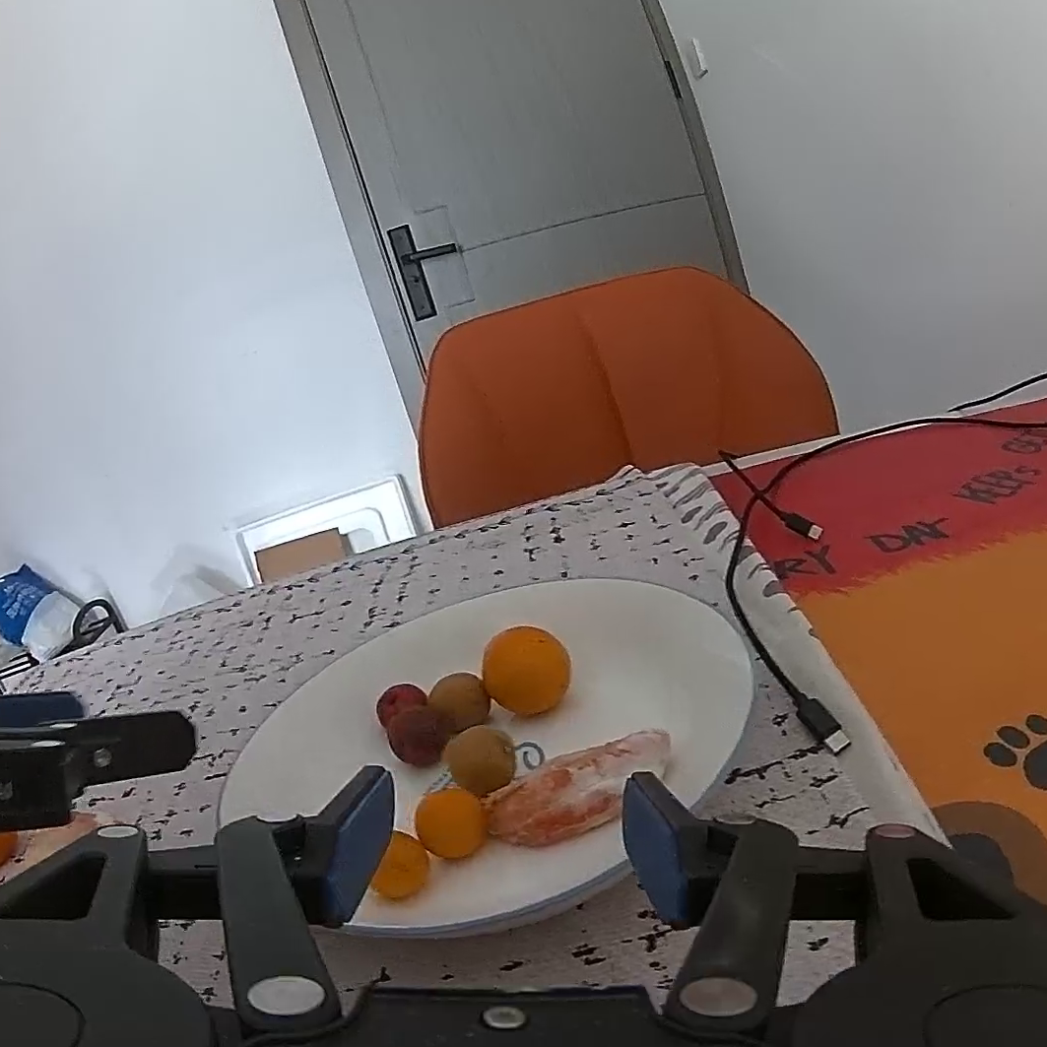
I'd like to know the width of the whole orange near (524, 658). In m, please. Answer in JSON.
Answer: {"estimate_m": 0.037}
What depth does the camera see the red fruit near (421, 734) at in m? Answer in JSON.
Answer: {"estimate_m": 0.301}
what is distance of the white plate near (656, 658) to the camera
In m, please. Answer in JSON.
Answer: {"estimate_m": 0.294}
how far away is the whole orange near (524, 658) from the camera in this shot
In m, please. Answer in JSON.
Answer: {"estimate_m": 0.303}
